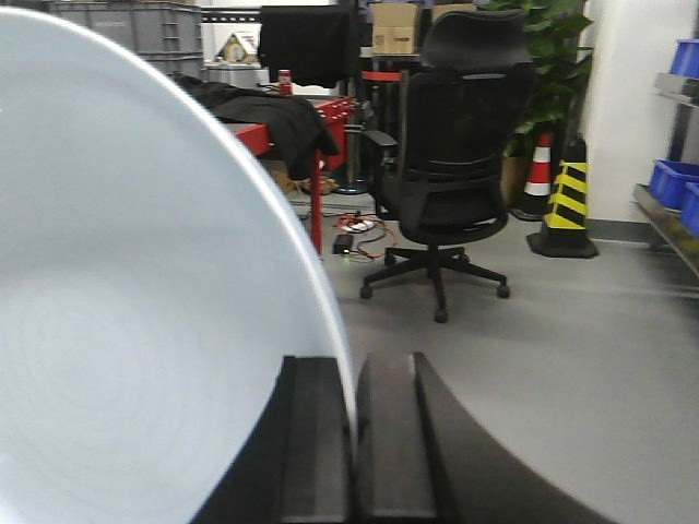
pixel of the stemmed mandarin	Not found
